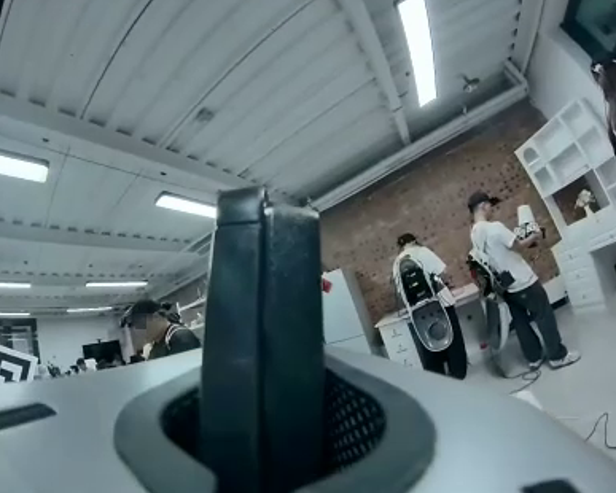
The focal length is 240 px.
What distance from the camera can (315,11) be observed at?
48.16 inches

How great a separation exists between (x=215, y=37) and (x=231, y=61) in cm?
22.6

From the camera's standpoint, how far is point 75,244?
2.41 m

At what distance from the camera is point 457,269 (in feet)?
9.48

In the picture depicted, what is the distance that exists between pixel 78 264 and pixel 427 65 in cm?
574.1

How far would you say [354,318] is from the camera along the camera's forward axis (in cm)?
288.1

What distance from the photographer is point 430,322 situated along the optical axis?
2.07 meters

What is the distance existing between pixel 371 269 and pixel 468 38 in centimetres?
305.9

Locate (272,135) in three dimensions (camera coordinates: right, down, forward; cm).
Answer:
(-35.7, -116.6, 233.9)

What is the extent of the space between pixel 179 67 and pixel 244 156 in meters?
1.25

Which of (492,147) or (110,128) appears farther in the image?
(492,147)

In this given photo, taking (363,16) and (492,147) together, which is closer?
(363,16)

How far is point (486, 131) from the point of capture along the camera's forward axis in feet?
8.88

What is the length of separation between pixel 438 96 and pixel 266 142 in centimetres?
222.0

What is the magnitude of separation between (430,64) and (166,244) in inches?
171.89

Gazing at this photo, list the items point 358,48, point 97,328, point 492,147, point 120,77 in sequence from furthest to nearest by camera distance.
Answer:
point 97,328, point 492,147, point 358,48, point 120,77

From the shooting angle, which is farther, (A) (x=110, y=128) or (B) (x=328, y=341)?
(B) (x=328, y=341)

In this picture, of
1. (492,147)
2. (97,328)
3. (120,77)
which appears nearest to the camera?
(120,77)

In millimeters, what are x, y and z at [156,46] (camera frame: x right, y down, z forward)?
(-952, -1281, 1054)

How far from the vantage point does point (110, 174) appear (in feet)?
6.15

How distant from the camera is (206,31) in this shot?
110.2cm

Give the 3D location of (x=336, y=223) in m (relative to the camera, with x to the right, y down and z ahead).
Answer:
(0.449, -0.357, 3.718)

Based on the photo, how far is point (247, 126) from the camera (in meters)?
2.08
